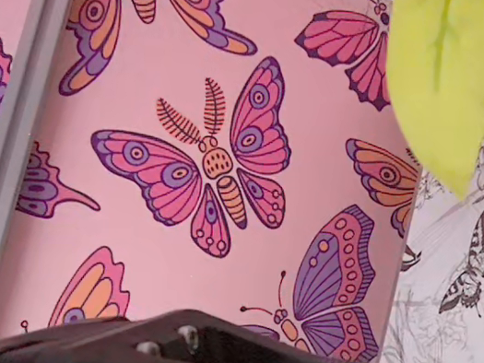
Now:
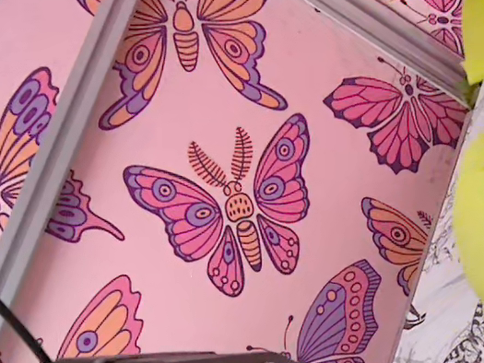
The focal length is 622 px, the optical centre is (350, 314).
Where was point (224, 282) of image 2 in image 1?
[209, 243]
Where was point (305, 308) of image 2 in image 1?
[297, 261]
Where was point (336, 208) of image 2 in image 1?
[320, 153]
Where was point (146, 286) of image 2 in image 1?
[128, 255]
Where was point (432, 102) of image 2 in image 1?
hidden
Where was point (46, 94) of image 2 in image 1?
out of view
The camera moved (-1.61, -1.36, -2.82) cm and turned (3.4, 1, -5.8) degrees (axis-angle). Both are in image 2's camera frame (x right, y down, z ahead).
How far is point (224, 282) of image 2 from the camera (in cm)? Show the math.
In image 1: (209, 243)
Lens distortion: small
With the camera's turn undone = (209, 243) rotated by (-3.4, -1, 5.8) degrees = (204, 266)
Shift in x = 204 − 224 = -20 px
Pixels from centre = 204 − 350 = -146 px
Depth = (focal length × move right − pixels from centre × move ahead) / shift = (622 × (-1.61) − (-146) × (-2.82)) / (-20) = (-1001.42 − 411.72) / (-20) = -1413.14 / (-20) = 70.7 cm
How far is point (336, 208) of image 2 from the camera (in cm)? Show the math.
In image 1: (320, 153)
Lens distortion: small, but non-square pixels can throw off triangulation
Depth ≈ 75.6 cm
